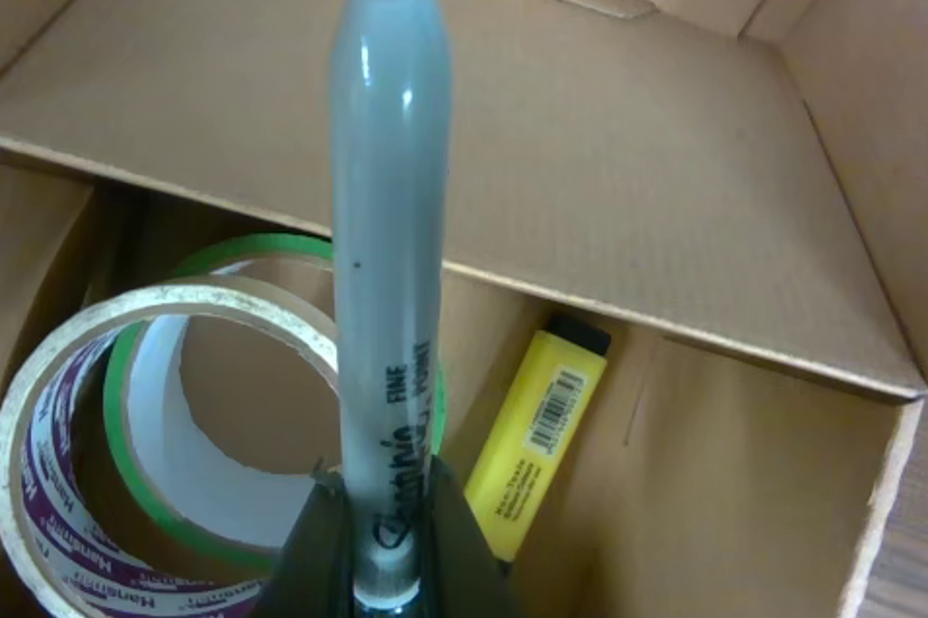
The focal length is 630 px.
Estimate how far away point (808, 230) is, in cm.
15.0
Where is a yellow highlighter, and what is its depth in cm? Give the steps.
Location: (565, 356)
Edge pixels: (495, 421), (562, 453)
Apparent size = sqrt((562 - 495)**2 + (453 - 421)**2) = 74 px
Physical size ~ 2.4 cm
Distance = focal length * physical size / apparent size = 630 * 2.4 / 74 = 20.4 cm
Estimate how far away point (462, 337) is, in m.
0.22
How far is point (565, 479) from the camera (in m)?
0.23
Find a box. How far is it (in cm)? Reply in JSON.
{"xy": [734, 181], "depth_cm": 15.7}
